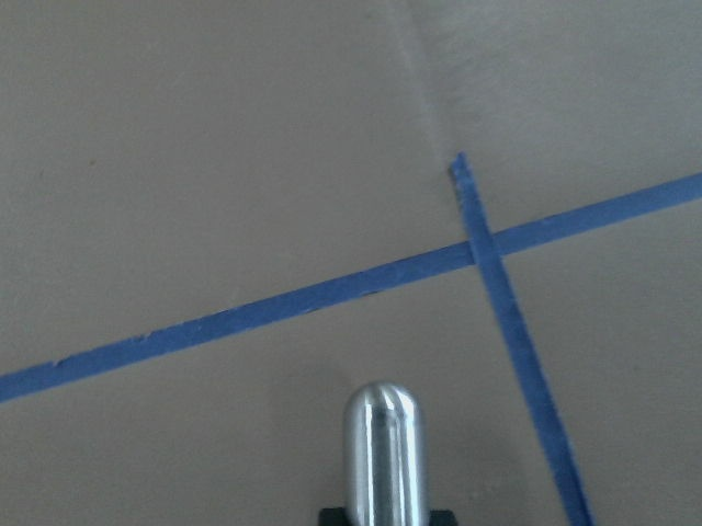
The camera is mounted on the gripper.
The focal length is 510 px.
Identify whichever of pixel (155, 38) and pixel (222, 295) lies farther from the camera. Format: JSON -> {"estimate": "pixel (155, 38)"}
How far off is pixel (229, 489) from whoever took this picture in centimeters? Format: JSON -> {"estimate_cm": 17.9}
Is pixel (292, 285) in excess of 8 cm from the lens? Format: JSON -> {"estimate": true}
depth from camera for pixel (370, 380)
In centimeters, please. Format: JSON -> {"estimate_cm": 18.7}
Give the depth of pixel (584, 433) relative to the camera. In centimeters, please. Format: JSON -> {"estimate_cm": 18.0}
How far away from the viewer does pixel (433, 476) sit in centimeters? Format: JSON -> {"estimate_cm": 17.8}
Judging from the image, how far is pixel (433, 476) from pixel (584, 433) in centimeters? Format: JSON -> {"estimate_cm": 5.5}
